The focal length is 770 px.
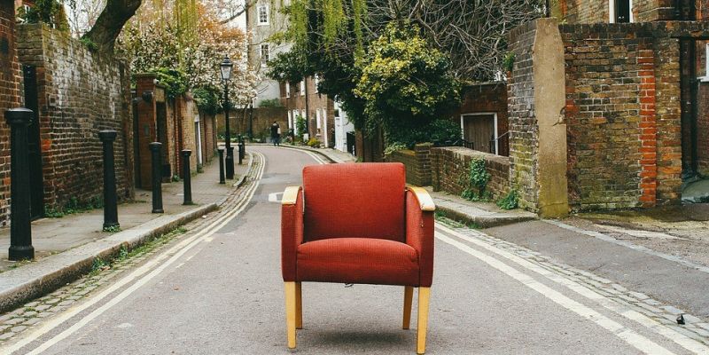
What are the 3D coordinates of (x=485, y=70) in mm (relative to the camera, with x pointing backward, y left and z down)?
(-24188, -4084, -3337)

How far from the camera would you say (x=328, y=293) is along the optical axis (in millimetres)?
7004

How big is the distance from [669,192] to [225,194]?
1298 cm

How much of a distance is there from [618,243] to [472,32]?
1622cm

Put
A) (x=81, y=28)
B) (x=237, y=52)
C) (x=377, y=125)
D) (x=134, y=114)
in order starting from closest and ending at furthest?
1. (x=134, y=114)
2. (x=377, y=125)
3. (x=81, y=28)
4. (x=237, y=52)

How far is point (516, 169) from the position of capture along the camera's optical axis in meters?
12.5

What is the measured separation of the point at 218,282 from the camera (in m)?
7.66

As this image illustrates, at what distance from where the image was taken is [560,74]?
453 inches

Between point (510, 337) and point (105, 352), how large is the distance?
2.70 m

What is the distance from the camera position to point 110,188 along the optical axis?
435 inches

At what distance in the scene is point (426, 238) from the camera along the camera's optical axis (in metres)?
4.87

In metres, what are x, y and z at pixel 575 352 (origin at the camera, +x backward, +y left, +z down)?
(-4.88, -1.39, 1.10)

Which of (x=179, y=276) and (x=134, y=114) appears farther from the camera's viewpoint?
(x=134, y=114)

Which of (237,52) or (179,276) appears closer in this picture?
(179,276)

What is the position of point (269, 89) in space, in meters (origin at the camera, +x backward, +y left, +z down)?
(-73.19, 8.00, -8.34)

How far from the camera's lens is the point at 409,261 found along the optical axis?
4.88 m

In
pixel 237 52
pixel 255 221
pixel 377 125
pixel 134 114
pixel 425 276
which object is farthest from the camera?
pixel 237 52

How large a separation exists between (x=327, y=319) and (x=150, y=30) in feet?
96.9

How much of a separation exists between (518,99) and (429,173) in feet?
25.5

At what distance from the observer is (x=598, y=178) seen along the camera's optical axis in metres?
11.8

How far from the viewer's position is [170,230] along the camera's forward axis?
12.8 m

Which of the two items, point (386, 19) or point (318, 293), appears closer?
point (318, 293)

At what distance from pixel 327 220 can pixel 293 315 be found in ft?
2.97
